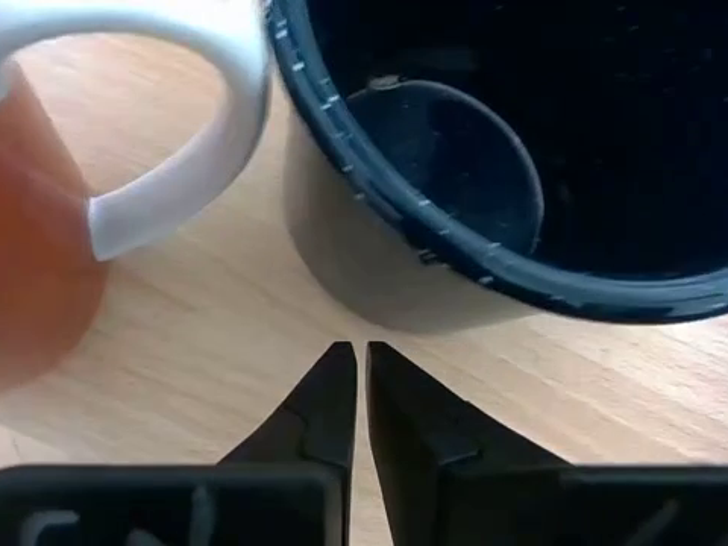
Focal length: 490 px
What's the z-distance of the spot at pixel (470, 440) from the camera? 2.6in.
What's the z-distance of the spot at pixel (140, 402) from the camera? 5.3in.
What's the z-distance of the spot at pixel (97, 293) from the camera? 5.2in.
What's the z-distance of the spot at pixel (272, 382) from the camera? 5.7in.
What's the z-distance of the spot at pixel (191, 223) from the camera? 5.9in.
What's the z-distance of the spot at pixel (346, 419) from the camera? 2.8in.
